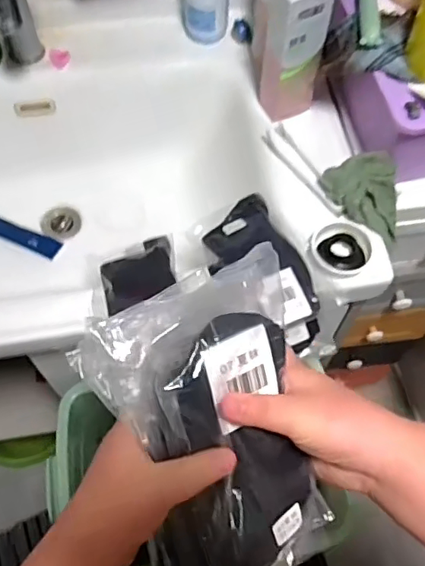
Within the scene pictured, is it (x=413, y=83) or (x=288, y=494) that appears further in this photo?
(x=413, y=83)

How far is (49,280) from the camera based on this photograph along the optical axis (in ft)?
2.610

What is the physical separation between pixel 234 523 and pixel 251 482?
2.5 cm

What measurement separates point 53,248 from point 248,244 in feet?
1.085

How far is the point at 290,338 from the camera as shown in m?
0.636

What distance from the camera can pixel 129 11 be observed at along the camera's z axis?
834mm

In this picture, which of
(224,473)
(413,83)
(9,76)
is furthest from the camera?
(9,76)

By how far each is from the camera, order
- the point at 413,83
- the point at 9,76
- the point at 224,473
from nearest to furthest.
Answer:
1. the point at 224,473
2. the point at 413,83
3. the point at 9,76

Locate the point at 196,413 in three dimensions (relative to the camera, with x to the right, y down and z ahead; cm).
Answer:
(-0.9, 7.4, 31.2)

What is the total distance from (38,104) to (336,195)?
0.449 metres

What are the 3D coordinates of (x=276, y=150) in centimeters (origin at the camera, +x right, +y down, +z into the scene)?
(8.0, -16.7, 72.5)

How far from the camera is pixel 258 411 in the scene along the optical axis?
1.056 feet

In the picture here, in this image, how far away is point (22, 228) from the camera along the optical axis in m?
0.852

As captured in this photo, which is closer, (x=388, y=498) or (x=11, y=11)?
(x=388, y=498)

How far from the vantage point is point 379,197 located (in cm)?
67.2

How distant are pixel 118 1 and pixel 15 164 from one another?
0.277m

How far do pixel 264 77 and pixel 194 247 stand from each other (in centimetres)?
24.0

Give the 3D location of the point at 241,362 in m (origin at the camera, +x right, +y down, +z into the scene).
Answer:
(0.017, 0.047, 0.329)

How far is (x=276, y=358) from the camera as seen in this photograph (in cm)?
34.4

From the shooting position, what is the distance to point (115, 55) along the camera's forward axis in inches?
32.32

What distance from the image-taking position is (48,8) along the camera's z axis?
80.6cm

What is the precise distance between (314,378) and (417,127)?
0.368m
